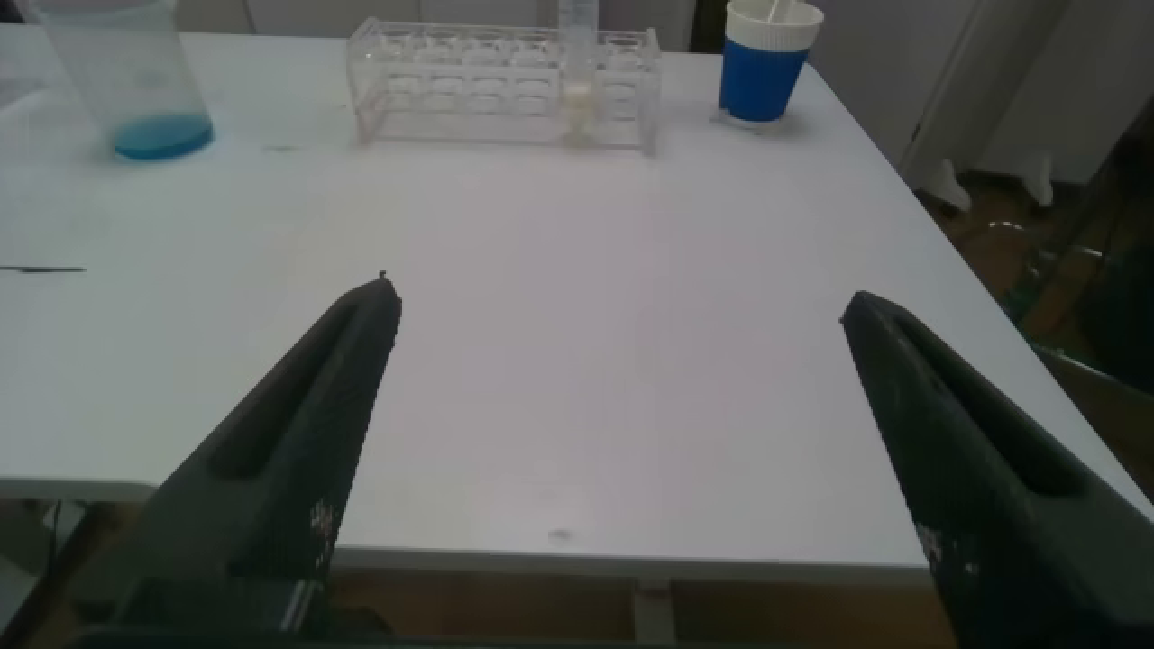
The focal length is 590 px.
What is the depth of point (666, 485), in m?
0.257
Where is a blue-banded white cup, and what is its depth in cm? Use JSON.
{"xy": [767, 45], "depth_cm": 46.2}
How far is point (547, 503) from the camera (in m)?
0.250
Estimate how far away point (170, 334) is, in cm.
31.4
